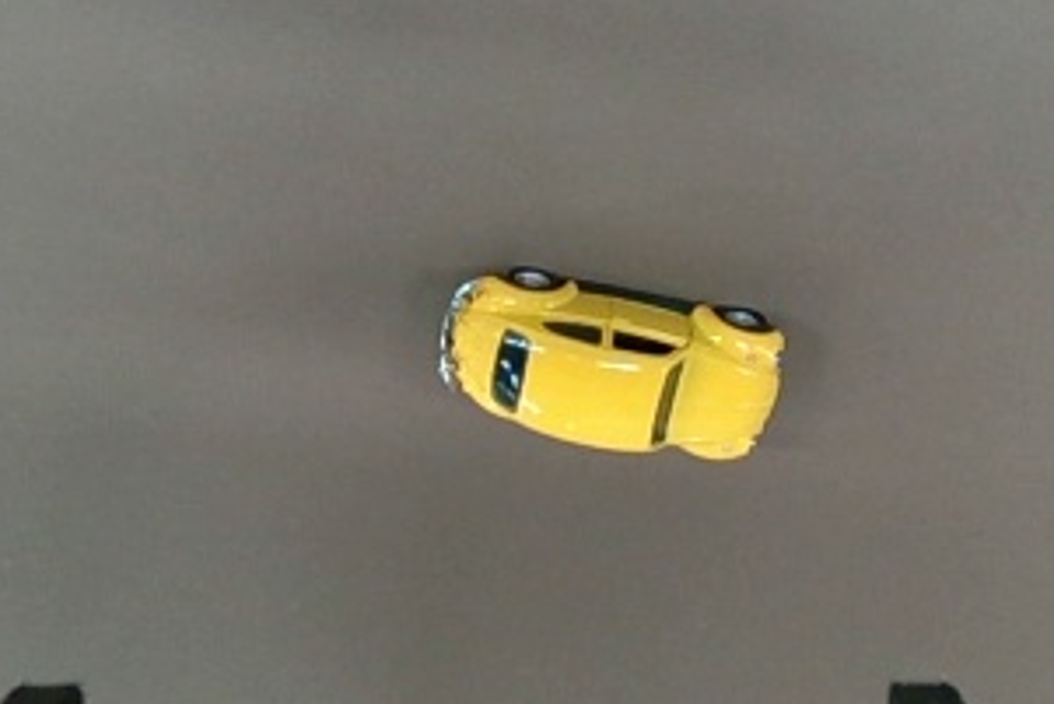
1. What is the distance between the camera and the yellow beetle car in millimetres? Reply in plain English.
The yellow beetle car has a depth from the camera of 413 millimeters.
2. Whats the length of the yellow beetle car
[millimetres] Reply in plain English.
The real-world length of the yellow beetle car comes to approximately 109 millimeters.
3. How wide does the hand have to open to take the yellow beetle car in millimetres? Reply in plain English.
For the yellow beetle car, the width is 51 millimeters.
